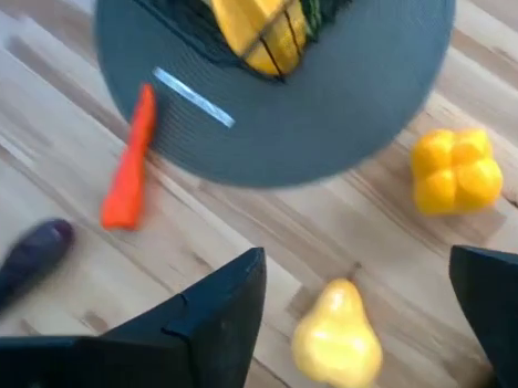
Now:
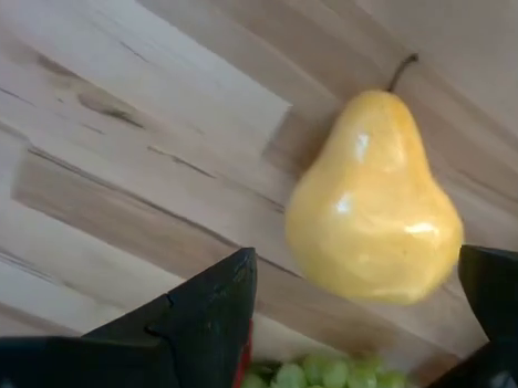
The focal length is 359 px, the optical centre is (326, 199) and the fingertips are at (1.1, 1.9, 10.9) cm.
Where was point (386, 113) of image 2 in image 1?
[341, 286]
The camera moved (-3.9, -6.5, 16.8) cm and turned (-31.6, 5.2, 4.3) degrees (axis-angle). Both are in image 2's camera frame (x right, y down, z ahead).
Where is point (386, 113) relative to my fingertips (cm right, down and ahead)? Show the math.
Same point in image 1: (341, 286)
Lens distortion: small
With the camera's turn undone = (341, 286) rotated by (31.6, -5.2, -4.3) degrees = (306, 82)
Shift in x = 306 - 386 = -80 px
Pixels from centre = 306 - 326 = -20 px
Depth = (focal length × move right - pixels from centre × move ahead) / shift = (359 × (-3.9) - (-20) × 16.8) / (-80) = (-1400.1 - (-336)) / (-80) = -1064.1 / (-80) = 13.3 cm
Right of the camera = (x - centre x) × depth / focal length = (386 - 326) × 13.3 / 359 = 2.2 cm
Down from the camera = (y - centre y) × depth / focal length = (113 - 199) × 13.3 / 359 = -3.2 cm
From the fingertips = (right, down, depth) - fingertips = (2.2, -3.2, 13.3) - (1.1, 1.9, 10.9) = (1.1, -5.1, 2.4) cm
Between the fingers? no
